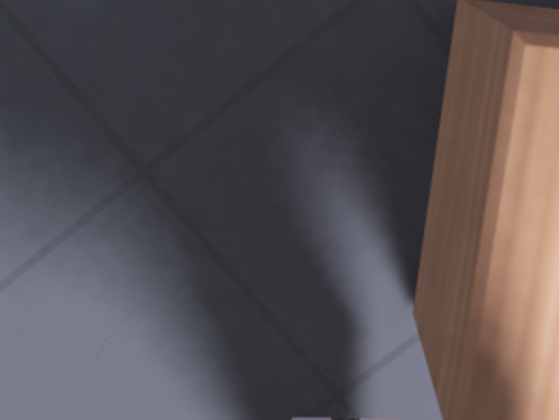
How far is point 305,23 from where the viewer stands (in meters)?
0.153

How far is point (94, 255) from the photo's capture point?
16.1cm

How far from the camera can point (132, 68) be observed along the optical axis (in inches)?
6.09

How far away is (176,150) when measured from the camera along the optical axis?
15.7 cm

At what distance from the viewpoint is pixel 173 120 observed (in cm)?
15.6

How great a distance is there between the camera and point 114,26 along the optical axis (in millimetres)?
153
